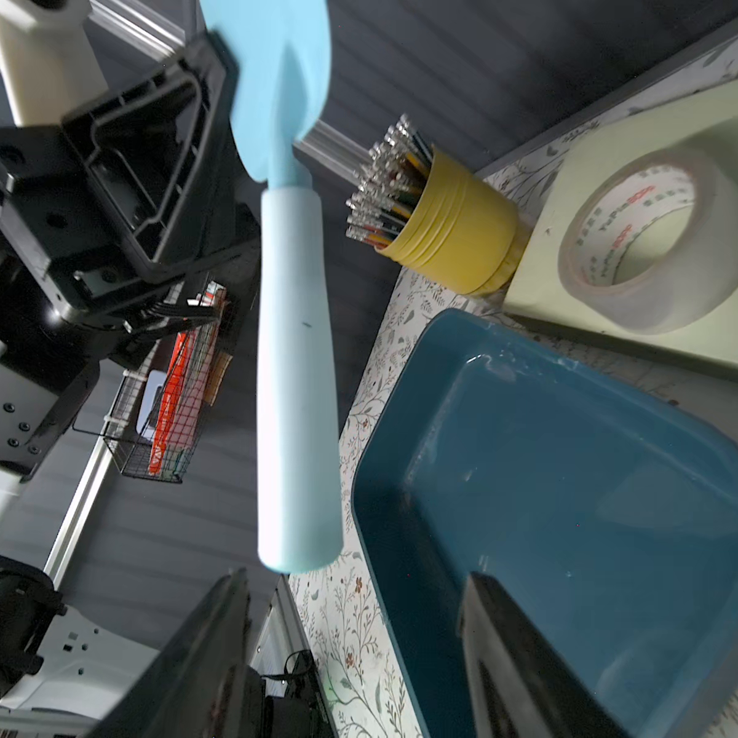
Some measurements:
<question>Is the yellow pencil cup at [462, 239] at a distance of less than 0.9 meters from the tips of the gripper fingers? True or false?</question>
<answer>True.</answer>
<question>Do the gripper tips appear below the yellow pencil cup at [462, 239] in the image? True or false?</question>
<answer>True.</answer>
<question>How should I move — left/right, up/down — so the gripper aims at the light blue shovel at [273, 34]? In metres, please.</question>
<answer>Left 0.025 meters and up 0.112 meters.</answer>
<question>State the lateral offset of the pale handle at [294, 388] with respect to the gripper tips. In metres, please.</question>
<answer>Left 0.018 meters.</answer>
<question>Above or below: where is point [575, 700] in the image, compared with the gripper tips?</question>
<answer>Below.</answer>
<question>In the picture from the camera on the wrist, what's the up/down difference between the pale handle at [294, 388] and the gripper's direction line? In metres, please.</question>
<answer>Up 0.034 meters.</answer>
